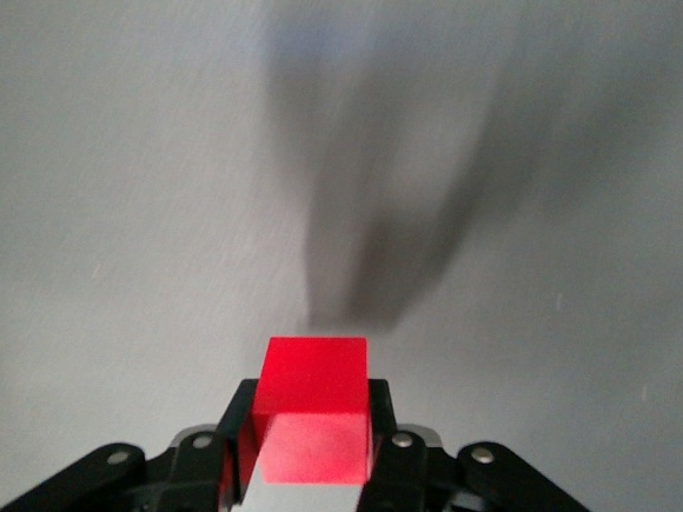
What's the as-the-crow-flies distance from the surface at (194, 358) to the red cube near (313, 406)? roughly 95 millimetres
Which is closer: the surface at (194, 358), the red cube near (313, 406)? the red cube near (313, 406)
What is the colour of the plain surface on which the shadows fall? The surface is grey.
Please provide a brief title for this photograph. Robotic gripper holding a red block
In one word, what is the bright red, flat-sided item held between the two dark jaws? Block
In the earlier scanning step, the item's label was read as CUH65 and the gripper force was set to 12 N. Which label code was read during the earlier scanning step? The label code read was CUH65.
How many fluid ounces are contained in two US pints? 32 US fluid ounces
